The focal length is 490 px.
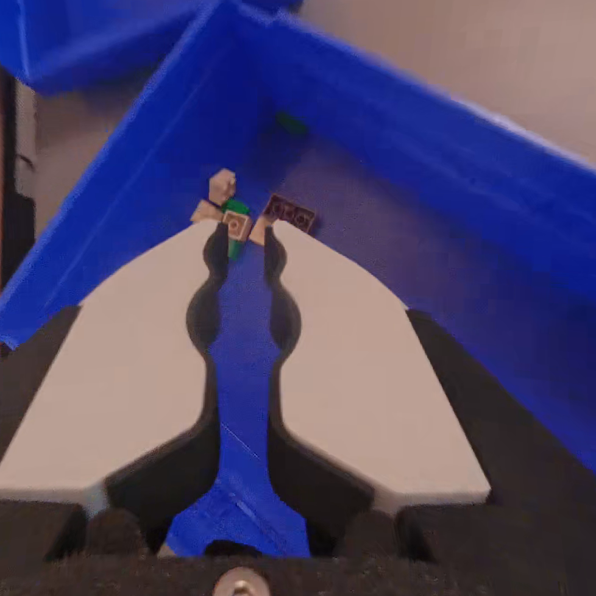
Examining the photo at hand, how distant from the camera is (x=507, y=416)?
0.260ft

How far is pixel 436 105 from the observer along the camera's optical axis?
0.676 feet

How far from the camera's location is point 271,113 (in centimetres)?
31.6

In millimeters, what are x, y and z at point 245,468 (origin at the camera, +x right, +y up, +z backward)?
(-32, -96, -286)

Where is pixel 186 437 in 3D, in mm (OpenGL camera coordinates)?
(-16, -20, -70)

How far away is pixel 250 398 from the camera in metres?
0.305

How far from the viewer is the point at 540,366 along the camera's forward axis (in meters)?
0.276

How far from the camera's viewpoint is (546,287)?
279 millimetres

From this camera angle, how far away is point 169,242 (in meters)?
0.110

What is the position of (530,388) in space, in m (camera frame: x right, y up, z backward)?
(0.120, -0.046, -0.276)

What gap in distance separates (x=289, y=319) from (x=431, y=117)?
0.520 ft

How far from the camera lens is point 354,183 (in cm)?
30.6

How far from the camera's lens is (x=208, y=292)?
0.331 ft
